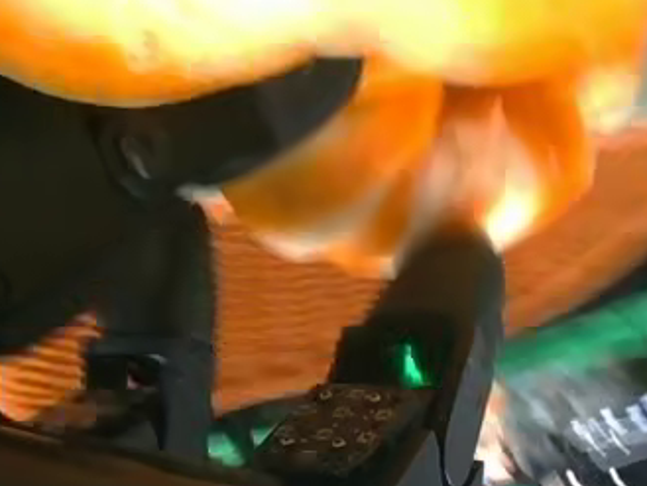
farther from camera: the spot at 545,485 than the spot at 272,121?
[A] Yes
[B] No
Answer:
A
depth of the spot at 83,168
[A] 24.0 centimetres
[B] 13.7 centimetres
[C] 7.9 centimetres
[D] 4.5 centimetres
Answer:
C
Please report the distance between the lens and the spot at 146,126.
[A] 2.0 centimetres
[B] 16.6 centimetres
[C] 4.1 centimetres
[D] 8.2 centimetres
Answer:
D
Measure how far the spot at 256,111 and the spot at 83,168 are from each other.
[A] 2.1 centimetres
[B] 0.4 centimetres
[C] 1.0 centimetres
Answer:
A
Compute the depth of the spot at 256,111 in camera coordinates.
[A] 5.5 centimetres
[B] 8.9 centimetres
Answer:
B
